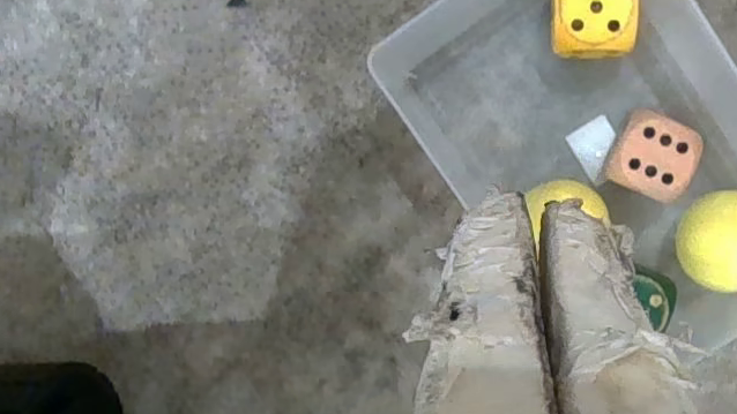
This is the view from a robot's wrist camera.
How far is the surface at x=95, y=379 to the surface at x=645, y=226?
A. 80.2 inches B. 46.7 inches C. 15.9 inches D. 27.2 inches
C.
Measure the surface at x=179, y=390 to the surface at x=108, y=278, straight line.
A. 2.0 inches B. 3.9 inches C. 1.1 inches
B.
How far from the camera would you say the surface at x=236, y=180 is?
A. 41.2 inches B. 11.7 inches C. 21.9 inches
C.
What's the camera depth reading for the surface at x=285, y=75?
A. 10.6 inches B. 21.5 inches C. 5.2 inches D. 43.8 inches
B.
